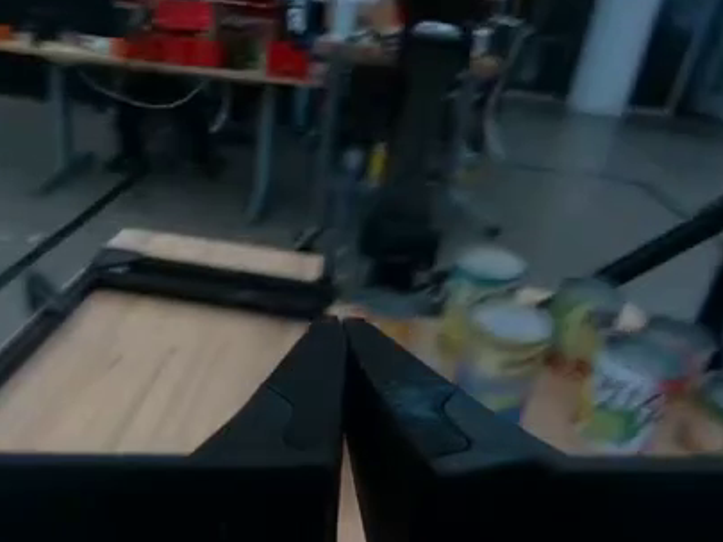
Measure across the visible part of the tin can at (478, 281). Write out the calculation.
Physical size ~ 10.8 cm
Endpoints: (438, 333), (504, 250)
Apparent size = sqrt((504 - 438)**2 + (333 - 250)**2) = 106 px
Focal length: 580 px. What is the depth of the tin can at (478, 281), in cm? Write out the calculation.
Distance from the camera = focal length * physical size / apparent size = 580 * 10.8 / 106 = 59.1 cm
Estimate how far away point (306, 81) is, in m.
2.820
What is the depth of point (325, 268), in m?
0.810
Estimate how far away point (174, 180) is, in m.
3.614
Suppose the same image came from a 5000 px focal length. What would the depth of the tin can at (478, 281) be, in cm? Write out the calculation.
Distance from the camera = focal length * physical size / apparent size = 5000 * 10.8 / 106 = 509.4 cm
